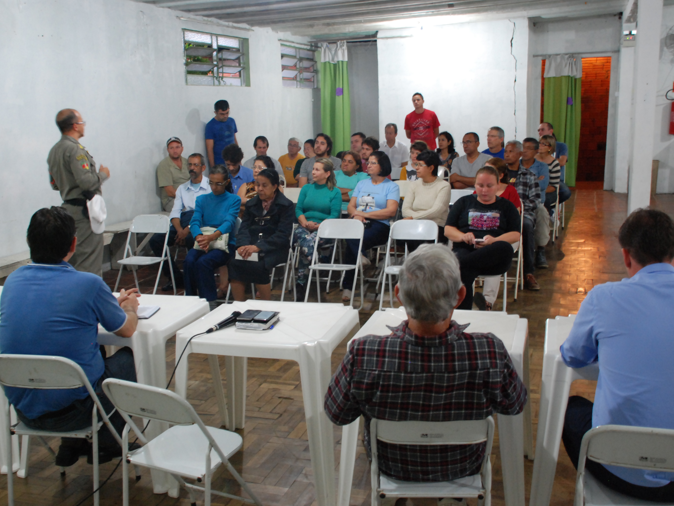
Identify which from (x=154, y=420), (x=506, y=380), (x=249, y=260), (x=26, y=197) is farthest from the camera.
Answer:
(x=26, y=197)

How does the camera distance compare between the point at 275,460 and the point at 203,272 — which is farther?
the point at 203,272

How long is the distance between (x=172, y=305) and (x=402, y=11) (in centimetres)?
711

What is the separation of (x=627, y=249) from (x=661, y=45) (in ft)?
32.6

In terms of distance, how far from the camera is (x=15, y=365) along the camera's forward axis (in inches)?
83.7

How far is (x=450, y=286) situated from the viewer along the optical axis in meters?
1.72

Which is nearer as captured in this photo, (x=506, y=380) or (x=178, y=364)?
(x=506, y=380)

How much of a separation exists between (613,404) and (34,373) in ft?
6.24

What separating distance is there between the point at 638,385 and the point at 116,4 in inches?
270

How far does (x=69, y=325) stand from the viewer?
7.51ft

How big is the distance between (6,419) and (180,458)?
989mm

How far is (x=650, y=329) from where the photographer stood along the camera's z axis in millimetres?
1713

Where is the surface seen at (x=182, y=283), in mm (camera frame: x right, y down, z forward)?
(-1487, 296, 5861)

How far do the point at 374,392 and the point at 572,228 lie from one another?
685 centimetres

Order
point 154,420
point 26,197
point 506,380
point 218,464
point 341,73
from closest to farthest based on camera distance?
point 506,380 → point 218,464 → point 154,420 → point 26,197 → point 341,73

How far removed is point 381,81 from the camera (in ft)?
35.3

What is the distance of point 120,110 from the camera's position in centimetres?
689

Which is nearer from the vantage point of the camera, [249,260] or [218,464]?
[218,464]

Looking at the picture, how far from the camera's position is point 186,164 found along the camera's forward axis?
25.1ft

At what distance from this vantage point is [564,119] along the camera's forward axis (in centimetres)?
1138

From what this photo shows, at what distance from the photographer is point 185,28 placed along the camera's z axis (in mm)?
7983

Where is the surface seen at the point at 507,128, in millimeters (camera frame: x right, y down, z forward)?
(2868, -2101, 10193)

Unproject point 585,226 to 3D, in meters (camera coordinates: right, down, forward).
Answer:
(3.27, -0.34, 7.94)
